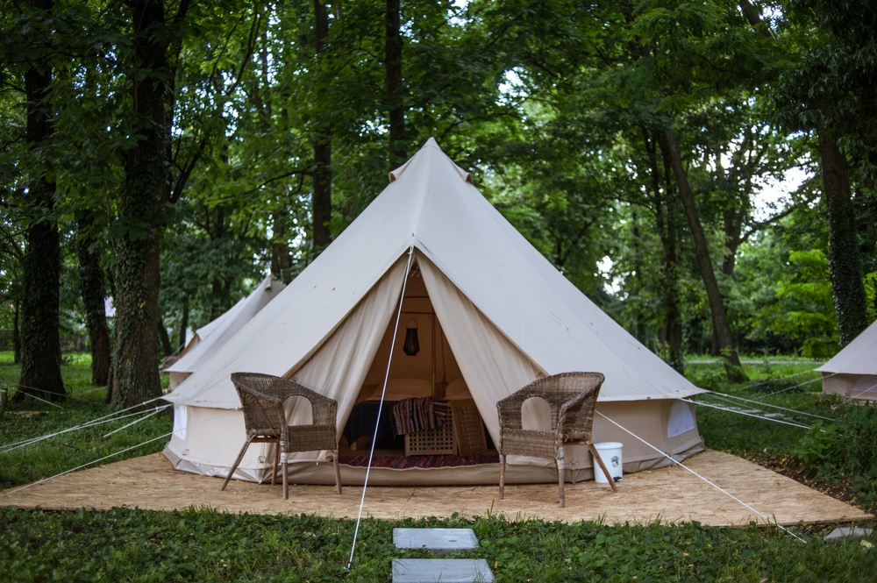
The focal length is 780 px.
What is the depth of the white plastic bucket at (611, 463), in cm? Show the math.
Edges: (606, 442), (606, 483)
Real span: about 29.5 cm
Span in the image = 483 - 442 = 41 px
Distance = focal length * real span / span in the image = 780 * 29.5 / 41 = 561.2 cm
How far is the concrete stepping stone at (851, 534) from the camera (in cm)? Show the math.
Edges: (825, 536), (872, 532)
Real span: about 23.3 cm
Span in the image = sqrt((872 - 825)^2 + (536 - 532)^2) = 47 px
Distance = focal length * real span / span in the image = 780 * 23.3 / 47 = 386.7 cm
